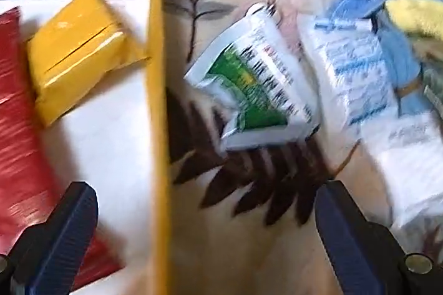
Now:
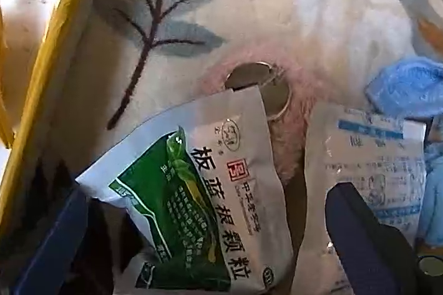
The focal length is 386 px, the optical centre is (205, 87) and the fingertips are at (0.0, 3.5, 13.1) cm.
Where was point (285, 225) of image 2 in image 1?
[306, 82]
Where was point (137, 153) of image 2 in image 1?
[212, 59]
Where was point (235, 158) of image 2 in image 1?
[266, 44]
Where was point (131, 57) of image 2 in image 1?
[187, 25]
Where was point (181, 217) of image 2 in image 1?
[246, 91]
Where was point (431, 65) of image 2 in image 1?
out of view
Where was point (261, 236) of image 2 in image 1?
[295, 86]
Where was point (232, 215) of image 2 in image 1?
[275, 80]
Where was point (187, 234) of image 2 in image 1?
[253, 97]
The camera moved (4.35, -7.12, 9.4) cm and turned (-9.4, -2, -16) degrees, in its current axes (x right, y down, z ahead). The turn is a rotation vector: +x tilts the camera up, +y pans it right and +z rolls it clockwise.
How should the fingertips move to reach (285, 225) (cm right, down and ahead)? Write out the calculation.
Match in image 1: (306, 82)
Lens distortion: large, but it has little effect on this depth
Without the rotation = (306, 82) rotated by (9.4, 2, 16) degrees = (328, 49)
Shift in y = 49 - 225 = -176 px
Pixels from centre = 49 - 87 = -38 px
Depth = (focal length * move down - pixels from centre * move ahead) / shift = (386 * (-7.12) - (-38) * 9.4) / (-176) = (-2748.32 - (-357.2)) / (-176) = -2391.12 / (-176) = 13.6 cm
Right of the camera: about 3.0 cm
Down from the camera: about 5.2 cm
From the fingertips = (right, down, depth) - fingertips = (3.0, 5.2, 13.6) - (0.0, 3.5, 13.1) = (3.0, 1.7, 0.5) cm
Between the fingers? maybe
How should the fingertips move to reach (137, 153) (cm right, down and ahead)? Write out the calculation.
Match in image 1: (212, 59)
Lens distortion: small
Without the rotation = (212, 59) rotated by (9.4, 2, 16) degrees = (242, 0)
Shift in y = 0 - 153 = -153 px
Pixels from centre = 0 - 87 = -87 px
Depth = (focal length * move down - pixels from centre * move ahead) / shift = (386 * (-7.12) - (-87) * 9.4) / (-153) = (-2748.32 - (-817.8)) / (-153) = -1930.52 / (-153) = 12.6 cm
Right of the camera = (x - centre x) * depth / focal length = (137 - 205) * 12.6 / 386 = -2.2 cm
Down from the camera = (y - centre y) * depth / focal length = (153 - 87) * 12.6 / 386 = 2.2 cm
From the fingertips = (right, down, depth) - fingertips = (-2.2, 2.2, 12.6) - (0.0, 3.5, 13.1) = (-2.2, -1.3, -0.5) cm
Between the fingers? maybe
